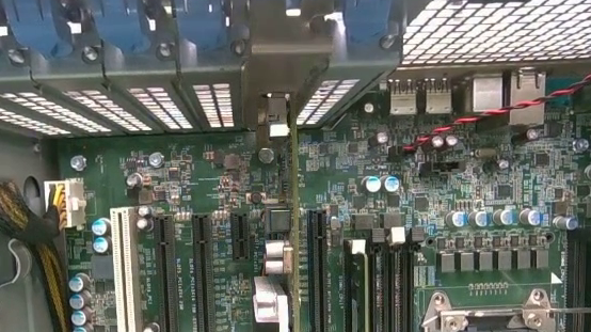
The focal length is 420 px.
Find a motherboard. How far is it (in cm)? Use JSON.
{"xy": [433, 250], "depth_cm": 23.0}
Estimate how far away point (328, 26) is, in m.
0.111
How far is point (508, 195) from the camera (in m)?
0.228
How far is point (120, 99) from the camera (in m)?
0.143
